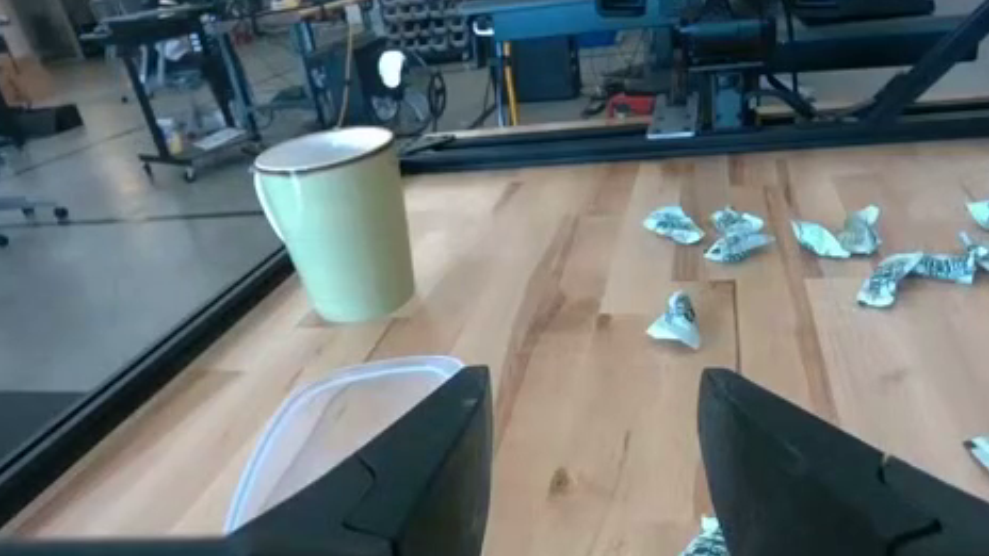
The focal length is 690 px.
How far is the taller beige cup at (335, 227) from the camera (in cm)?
38.8
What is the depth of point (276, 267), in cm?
44.4
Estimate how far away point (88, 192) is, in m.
3.20
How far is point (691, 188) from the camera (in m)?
0.46
